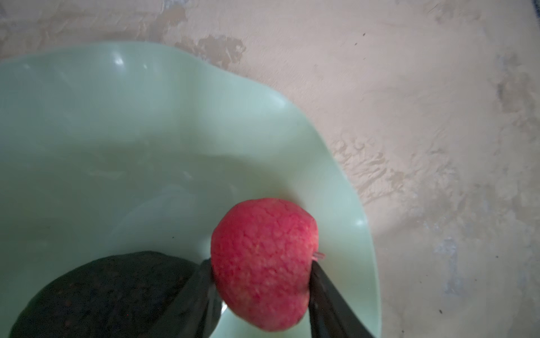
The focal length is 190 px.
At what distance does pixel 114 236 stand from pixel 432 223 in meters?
0.287

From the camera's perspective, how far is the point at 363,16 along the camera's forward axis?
0.202 meters

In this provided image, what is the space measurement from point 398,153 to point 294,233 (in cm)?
17.4

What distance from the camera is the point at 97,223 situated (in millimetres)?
120

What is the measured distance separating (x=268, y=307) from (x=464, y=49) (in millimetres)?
354

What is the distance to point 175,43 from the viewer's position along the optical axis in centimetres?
15.0

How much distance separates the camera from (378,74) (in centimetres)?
19.9

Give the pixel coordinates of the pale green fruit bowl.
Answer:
[117,131]

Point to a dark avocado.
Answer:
(111, 295)

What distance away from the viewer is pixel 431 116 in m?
0.212

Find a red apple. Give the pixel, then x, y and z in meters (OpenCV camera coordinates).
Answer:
[263, 234], at (0.001, 0.029, 0.083)

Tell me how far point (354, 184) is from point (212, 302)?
15.0 cm

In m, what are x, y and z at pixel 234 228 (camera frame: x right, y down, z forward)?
(-0.012, 0.028, 0.088)

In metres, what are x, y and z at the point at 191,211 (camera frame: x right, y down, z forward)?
(-0.049, 0.033, 0.136)

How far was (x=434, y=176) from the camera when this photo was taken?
205mm

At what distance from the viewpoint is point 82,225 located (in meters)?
0.116

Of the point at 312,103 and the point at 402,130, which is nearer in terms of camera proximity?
the point at 312,103

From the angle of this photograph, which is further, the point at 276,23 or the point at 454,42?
the point at 454,42

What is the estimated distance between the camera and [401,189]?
0.632ft
